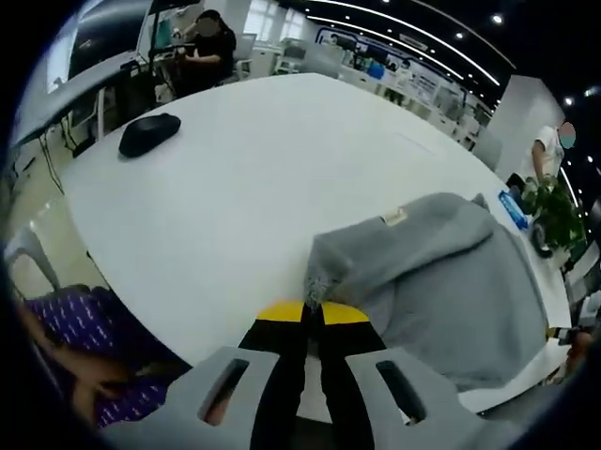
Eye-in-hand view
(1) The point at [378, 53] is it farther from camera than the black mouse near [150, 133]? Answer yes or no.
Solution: Yes
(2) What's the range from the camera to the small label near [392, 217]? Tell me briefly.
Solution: Looks like 7.6 inches.
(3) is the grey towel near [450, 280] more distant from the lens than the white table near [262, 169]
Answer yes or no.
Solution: No
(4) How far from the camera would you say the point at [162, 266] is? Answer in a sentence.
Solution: The point at [162, 266] sits about 4.5 inches away.
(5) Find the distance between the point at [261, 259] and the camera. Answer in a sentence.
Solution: The camera is 5.7 inches from the point at [261, 259].
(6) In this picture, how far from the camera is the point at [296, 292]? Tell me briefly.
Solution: Roughly 5.2 inches.
